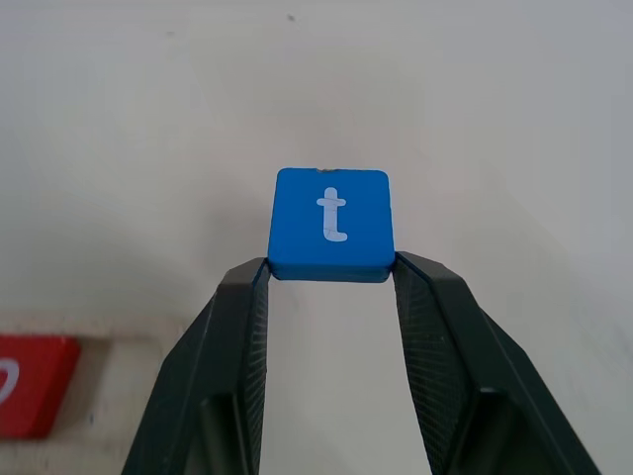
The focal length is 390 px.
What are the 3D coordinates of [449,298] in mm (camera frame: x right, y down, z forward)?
(25, 11, 71)

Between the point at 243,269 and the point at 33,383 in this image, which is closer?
the point at 243,269

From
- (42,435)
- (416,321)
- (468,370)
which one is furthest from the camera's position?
(42,435)

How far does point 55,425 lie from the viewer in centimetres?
14.0

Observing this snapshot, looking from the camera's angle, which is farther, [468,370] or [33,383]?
[33,383]

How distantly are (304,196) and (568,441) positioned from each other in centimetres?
7.8

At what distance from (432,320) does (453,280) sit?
10 millimetres

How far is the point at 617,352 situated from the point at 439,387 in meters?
0.112

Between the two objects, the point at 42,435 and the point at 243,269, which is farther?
the point at 42,435

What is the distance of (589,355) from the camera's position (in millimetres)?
137

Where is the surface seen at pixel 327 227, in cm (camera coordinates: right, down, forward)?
(0.5, -0.3, 10.4)

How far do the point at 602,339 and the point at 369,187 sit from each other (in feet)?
0.351

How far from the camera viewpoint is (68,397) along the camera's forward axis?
145 millimetres

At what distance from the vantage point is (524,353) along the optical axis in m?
0.064

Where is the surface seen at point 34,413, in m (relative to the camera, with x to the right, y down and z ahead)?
(-0.097, 0.062, 0.137)

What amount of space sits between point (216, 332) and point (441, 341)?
38 millimetres

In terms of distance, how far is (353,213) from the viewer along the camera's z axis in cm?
10.6

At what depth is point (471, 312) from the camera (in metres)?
0.068

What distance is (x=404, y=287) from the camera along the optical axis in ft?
0.300

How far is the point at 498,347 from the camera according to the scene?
0.206 ft

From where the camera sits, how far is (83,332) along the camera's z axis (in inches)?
6.06

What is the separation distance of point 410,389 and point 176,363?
51 millimetres

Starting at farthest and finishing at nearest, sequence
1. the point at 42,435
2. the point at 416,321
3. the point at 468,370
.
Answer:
the point at 42,435
the point at 416,321
the point at 468,370
